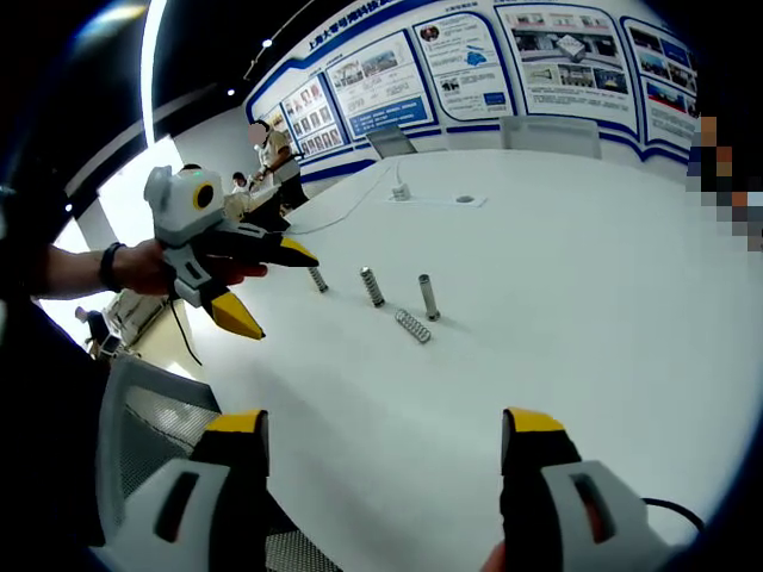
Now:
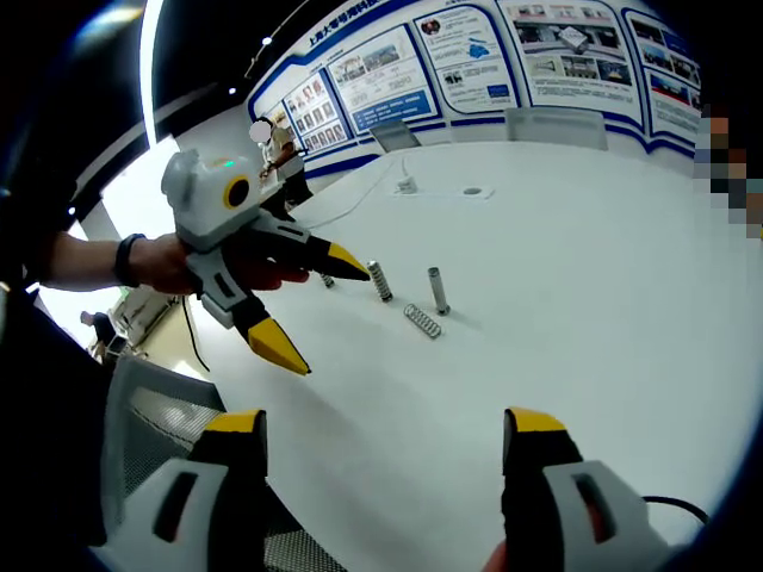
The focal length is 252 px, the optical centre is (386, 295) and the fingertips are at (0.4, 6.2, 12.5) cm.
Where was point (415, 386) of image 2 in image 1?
[406, 389]
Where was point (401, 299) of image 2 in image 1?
[392, 305]
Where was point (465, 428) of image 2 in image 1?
[458, 430]
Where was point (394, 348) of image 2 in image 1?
[385, 353]
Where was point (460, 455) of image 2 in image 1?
[454, 457]
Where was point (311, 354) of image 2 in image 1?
[301, 354]
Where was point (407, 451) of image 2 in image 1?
[400, 452]
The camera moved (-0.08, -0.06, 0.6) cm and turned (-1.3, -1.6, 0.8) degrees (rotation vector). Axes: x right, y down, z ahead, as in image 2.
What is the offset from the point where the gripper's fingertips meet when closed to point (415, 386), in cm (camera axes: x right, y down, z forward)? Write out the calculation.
Same point in image 1: (406, 389)
Lens distortion: small
Corrected for the turn = (406, 389) rotated by (1.3, 1.6, -0.8) degrees = (414, 382)
Parallax in y = 382 - 386 = -4 px, too small to triangulate
Depth: about 21.7 cm
Right of the camera: about 2.7 cm
Down from the camera: about 8.2 cm
Offset = (right, down, depth) - fingertips = (2.7, 8.2, 21.7) - (0.4, 6.2, 12.5) = (2.3, 2.0, 9.2) cm
If I closed now, would that point be between the fingertips? no
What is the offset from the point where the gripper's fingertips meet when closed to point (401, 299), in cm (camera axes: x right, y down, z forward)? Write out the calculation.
Same point in image 1: (392, 305)
Lens distortion: small
Corrected for the turn = (392, 305) rotated by (1.3, 1.6, -0.8) degrees = (399, 299)
Parallax in x = 399 - 401 = -2 px, too small to triangulate
Depth: about 31.1 cm
Right of the camera = (x - centre x) * depth / focal length = (401 - 386) * 31.1 / 252 = 1.9 cm
Down from the camera = (y - centre y) * depth / focal length = (299 - 295) * 31.1 / 252 = 0.5 cm
Offset = (right, down, depth) - fingertips = (1.9, 0.5, 31.1) - (0.4, 6.2, 12.5) = (1.5, -5.7, 18.6) cm
If I closed now, would that point be between the fingertips? no
